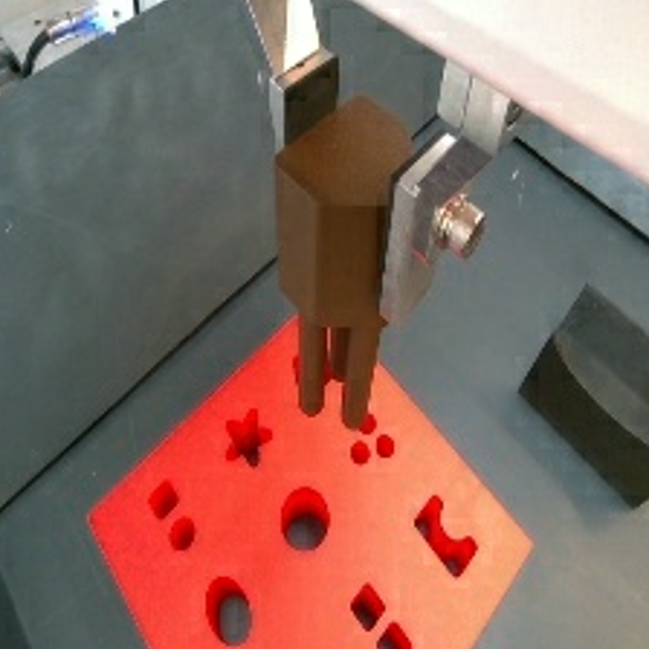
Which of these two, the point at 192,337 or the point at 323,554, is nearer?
the point at 323,554

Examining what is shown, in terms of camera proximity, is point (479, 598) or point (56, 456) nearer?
point (479, 598)

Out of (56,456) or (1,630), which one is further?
(56,456)

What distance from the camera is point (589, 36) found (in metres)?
0.064

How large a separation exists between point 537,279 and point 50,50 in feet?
2.192

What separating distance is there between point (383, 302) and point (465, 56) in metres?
0.063

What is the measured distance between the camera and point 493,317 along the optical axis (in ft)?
1.530

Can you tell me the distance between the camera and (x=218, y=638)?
301mm

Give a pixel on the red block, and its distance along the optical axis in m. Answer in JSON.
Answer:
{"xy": [294, 557], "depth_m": 0.314}

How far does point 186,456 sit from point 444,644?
20.7 centimetres

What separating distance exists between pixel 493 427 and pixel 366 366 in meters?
0.281

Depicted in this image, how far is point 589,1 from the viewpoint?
6.4 centimetres

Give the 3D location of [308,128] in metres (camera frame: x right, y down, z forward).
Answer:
(-0.005, -0.046, 0.144)

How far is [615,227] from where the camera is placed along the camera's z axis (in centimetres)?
52.4

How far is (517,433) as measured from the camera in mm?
411

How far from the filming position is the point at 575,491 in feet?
1.276

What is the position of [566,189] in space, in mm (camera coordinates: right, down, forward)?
(293, -122, 550)

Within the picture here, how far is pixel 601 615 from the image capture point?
346 millimetres
